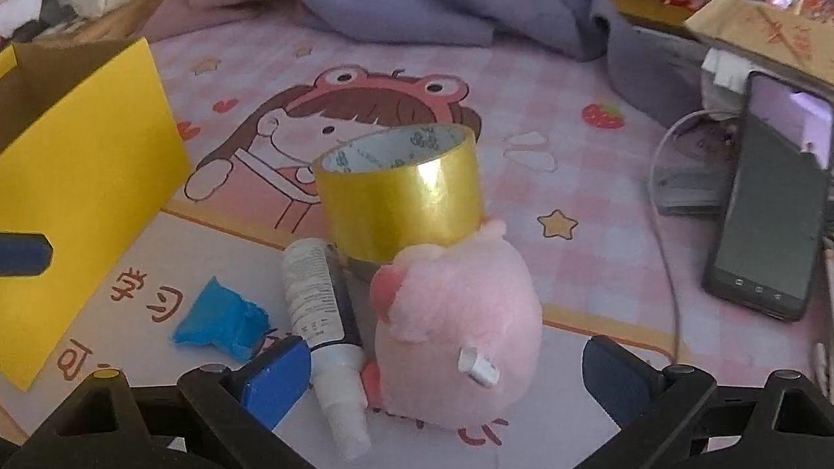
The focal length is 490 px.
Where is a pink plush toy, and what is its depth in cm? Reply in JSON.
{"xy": [458, 311], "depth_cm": 17.2}
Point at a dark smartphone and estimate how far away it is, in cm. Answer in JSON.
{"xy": [771, 229], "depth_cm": 25.3}
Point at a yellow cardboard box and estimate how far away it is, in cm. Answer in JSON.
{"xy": [62, 143], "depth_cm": 21.4}
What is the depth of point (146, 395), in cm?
7.6
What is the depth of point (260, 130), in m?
0.373
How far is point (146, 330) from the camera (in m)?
0.244
